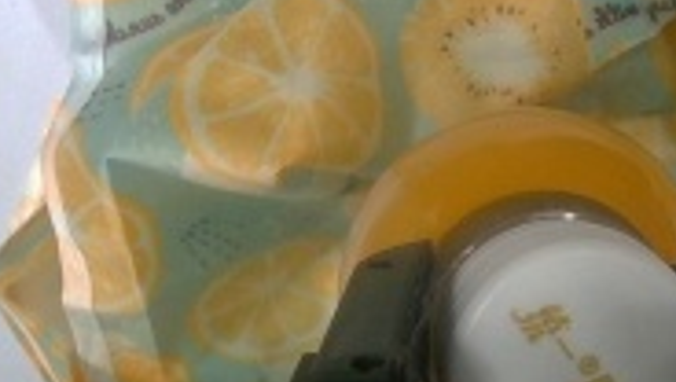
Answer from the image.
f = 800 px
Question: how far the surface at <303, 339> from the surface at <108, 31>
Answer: about 4.0 inches

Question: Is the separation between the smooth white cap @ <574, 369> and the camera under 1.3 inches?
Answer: no

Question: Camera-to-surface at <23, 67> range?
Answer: about 10.1 inches

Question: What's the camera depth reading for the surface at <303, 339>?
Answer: about 9.5 inches

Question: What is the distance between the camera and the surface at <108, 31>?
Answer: about 7.7 inches

